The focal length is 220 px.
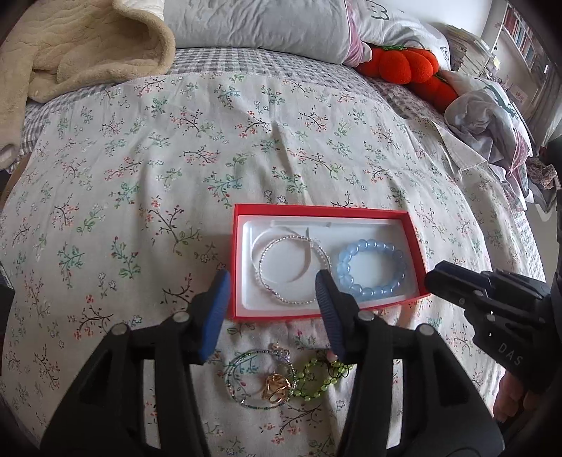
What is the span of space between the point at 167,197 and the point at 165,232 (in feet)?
0.155

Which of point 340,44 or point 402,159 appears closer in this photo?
point 402,159

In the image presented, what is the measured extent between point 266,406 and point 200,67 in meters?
0.535

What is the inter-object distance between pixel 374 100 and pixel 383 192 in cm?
26.8

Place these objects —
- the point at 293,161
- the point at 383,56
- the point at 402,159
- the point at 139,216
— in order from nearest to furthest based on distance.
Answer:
the point at 139,216
the point at 293,161
the point at 402,159
the point at 383,56

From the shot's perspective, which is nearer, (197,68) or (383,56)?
(197,68)

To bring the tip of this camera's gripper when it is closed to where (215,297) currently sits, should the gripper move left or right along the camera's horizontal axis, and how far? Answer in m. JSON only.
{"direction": "left", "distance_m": 0.026}

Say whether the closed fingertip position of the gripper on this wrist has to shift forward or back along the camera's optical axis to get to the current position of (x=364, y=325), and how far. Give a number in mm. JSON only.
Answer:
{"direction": "back", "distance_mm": 60}

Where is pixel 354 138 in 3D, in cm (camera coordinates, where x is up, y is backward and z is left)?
(15.4, -36.1, -15.5)

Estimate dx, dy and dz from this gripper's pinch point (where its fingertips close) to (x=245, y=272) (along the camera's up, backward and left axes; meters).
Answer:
(-0.005, -0.037, 0.020)

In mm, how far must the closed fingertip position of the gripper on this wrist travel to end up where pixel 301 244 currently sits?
65

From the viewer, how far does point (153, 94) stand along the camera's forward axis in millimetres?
294

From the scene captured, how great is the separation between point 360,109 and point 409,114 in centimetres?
23.5

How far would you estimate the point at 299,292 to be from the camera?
6.55 inches

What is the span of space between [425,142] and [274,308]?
1.698 ft

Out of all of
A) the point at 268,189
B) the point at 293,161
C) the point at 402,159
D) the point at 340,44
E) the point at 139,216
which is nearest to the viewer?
the point at 139,216

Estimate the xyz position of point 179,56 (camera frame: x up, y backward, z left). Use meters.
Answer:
(0.430, -0.401, 0.239)

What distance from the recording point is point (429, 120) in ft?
1.343

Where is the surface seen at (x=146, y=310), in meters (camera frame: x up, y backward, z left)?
(-0.082, -0.164, 0.115)

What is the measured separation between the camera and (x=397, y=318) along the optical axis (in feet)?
0.631

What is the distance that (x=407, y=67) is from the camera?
482 mm

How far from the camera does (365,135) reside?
36.8cm

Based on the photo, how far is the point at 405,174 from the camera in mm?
320

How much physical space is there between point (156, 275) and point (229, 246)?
0.079 m

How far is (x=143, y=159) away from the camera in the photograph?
0.249 meters

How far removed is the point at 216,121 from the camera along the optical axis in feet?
1.045

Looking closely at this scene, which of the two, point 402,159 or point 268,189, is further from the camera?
point 402,159
